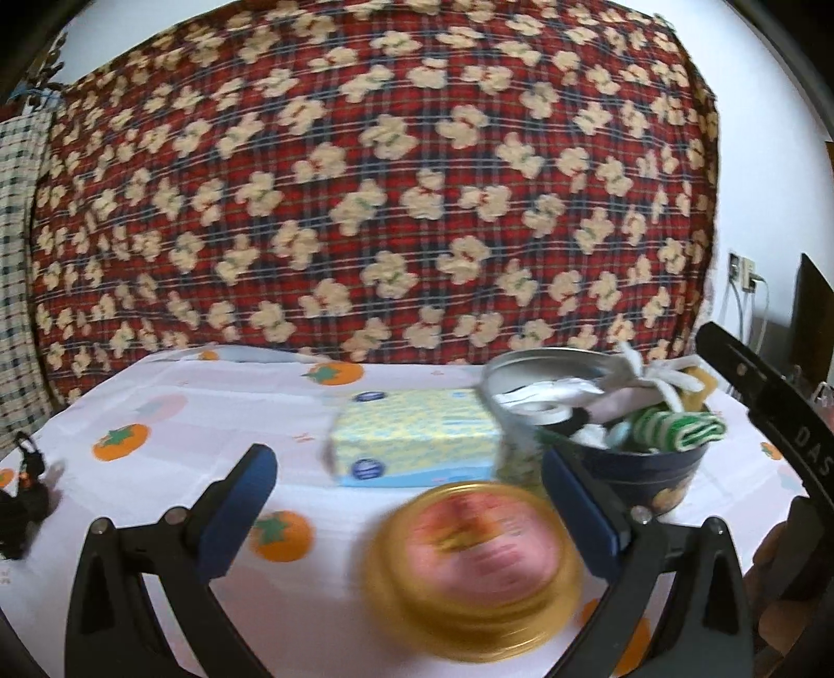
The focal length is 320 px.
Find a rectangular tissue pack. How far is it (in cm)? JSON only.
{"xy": [414, 443], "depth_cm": 23.1}
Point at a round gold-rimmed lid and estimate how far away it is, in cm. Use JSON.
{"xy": [471, 571], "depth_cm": 11.9}
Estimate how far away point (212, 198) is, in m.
0.389
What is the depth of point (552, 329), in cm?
50.9
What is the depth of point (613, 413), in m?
0.272
